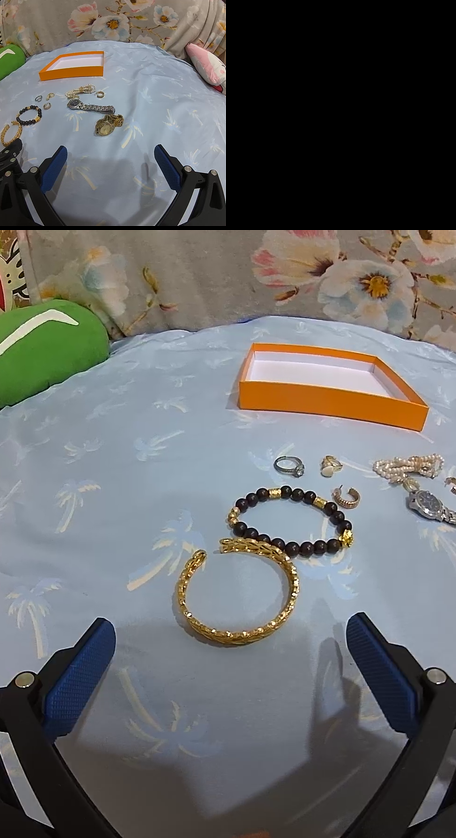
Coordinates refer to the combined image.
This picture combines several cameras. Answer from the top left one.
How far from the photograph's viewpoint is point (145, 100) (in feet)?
0.71

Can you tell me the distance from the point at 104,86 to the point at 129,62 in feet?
0.73

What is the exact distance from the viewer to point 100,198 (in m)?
0.09

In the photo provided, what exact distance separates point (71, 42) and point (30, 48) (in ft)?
0.98

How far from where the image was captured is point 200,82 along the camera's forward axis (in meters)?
0.39

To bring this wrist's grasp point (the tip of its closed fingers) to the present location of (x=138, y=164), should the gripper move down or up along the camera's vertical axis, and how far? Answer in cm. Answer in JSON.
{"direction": "down", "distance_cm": 2.5}

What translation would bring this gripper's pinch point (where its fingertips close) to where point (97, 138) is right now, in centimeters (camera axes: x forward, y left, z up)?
(2.4, 2.1, 0.5)

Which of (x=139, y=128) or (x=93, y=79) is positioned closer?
(x=139, y=128)

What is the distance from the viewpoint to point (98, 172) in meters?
0.12

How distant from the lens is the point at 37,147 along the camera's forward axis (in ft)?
0.42

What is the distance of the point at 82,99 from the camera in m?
0.21

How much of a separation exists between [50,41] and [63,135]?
65.8 centimetres

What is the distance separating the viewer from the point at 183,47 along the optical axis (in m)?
0.49

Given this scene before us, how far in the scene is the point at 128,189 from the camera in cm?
10.1

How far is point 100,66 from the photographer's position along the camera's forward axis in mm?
276

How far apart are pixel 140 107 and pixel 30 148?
206 millimetres

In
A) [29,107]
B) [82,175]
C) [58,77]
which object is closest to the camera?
[82,175]

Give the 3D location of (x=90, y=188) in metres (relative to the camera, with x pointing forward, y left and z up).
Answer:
(0.100, 0.025, -0.087)

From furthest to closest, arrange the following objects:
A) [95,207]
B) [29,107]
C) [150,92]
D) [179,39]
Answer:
[179,39], [150,92], [29,107], [95,207]

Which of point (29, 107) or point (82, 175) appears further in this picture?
point (29, 107)

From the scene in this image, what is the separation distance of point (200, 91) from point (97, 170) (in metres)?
0.43

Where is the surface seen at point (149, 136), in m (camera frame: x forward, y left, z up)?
(0.156, -0.055, -0.036)

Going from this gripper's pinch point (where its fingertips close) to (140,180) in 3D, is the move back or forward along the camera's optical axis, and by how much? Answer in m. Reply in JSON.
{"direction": "back", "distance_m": 0.018}

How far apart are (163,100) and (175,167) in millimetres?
189

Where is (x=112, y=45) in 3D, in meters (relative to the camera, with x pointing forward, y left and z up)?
(0.501, 0.000, 0.365)

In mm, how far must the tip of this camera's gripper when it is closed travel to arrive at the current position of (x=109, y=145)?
16

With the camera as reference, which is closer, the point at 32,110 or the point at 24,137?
the point at 24,137
